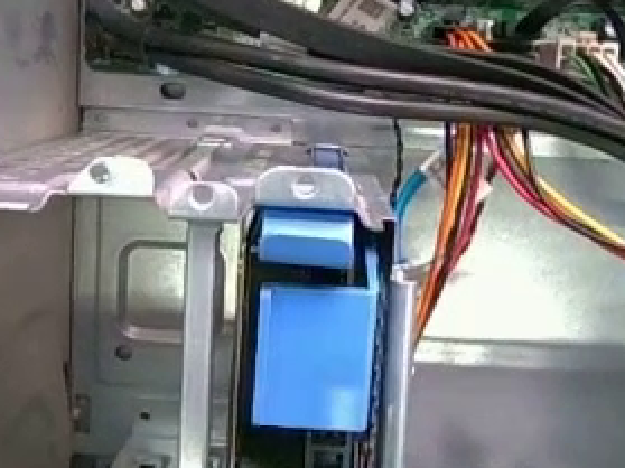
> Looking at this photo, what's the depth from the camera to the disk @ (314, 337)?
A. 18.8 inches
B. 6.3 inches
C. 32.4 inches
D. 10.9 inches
B. 6.3 inches
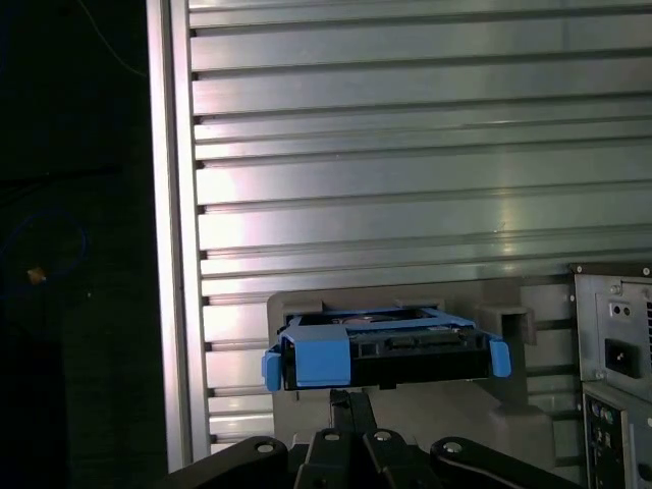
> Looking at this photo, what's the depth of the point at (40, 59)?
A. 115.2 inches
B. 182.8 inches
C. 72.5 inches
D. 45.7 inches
D. 45.7 inches
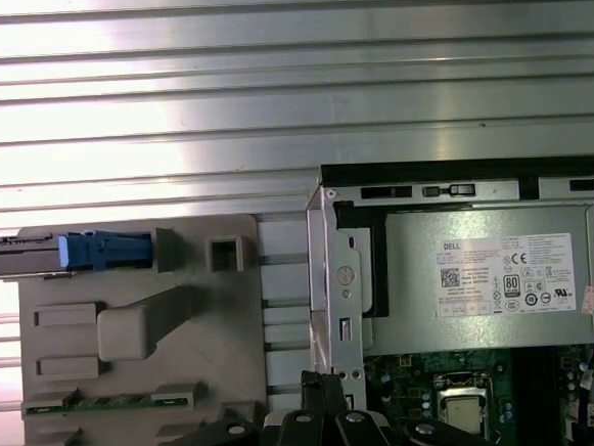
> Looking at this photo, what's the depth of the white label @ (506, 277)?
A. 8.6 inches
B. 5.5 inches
A. 8.6 inches
